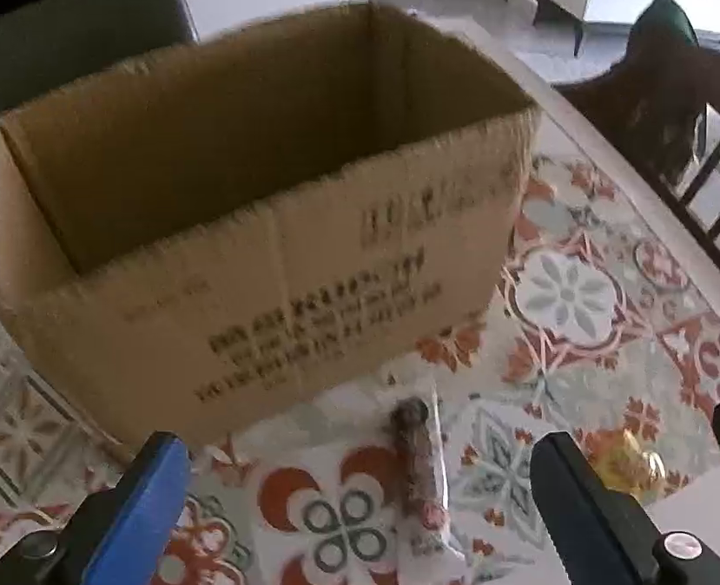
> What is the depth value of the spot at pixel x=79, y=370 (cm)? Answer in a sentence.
In this image, the depth of the spot at pixel x=79, y=370 is roughly 17.7cm.
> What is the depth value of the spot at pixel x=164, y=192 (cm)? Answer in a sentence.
In this image, the depth of the spot at pixel x=164, y=192 is roughly 30.8cm.
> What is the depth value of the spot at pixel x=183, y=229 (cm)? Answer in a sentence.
In this image, the depth of the spot at pixel x=183, y=229 is roughly 33.7cm.
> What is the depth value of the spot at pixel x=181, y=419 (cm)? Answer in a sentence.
In this image, the depth of the spot at pixel x=181, y=419 is roughly 23.9cm.
